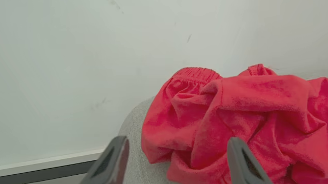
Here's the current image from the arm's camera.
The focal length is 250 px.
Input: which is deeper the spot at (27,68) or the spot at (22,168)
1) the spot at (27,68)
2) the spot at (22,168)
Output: 2
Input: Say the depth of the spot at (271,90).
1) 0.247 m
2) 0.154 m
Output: 2
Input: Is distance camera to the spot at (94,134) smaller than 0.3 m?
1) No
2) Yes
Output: 1
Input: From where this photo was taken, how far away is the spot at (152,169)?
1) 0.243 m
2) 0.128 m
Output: 1
